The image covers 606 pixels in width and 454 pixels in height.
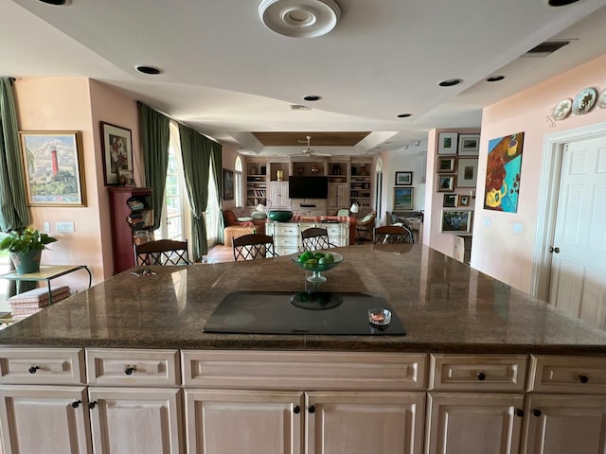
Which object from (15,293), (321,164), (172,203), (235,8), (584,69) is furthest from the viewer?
(321,164)

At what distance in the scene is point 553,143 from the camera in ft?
9.46

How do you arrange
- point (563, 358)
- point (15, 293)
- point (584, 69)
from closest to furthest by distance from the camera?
point (563, 358) → point (584, 69) → point (15, 293)

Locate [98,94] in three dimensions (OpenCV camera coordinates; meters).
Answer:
(-2.05, -1.33, 2.97)

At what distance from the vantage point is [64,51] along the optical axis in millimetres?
2295

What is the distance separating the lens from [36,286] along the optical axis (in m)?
3.23

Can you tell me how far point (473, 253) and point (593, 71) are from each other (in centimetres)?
248

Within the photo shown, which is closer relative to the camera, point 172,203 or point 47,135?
point 47,135

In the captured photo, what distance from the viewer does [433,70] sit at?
80.9 inches

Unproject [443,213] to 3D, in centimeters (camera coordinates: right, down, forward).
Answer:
(250, -24, 528)

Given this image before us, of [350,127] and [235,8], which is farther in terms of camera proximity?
[350,127]

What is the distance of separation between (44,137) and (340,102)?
2.92 metres

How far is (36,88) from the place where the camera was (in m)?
2.88

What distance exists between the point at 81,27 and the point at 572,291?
4.20m

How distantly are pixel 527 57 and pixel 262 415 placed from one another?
313 centimetres

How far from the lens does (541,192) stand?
3.01 m

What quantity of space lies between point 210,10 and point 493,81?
9.32 ft

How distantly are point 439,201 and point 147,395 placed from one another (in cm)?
522

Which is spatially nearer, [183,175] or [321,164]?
[183,175]

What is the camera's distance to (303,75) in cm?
218

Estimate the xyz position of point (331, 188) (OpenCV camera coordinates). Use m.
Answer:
(0.98, -1.30, 10.06)

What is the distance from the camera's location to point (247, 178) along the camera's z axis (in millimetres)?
10289

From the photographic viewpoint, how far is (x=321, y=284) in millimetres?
1771
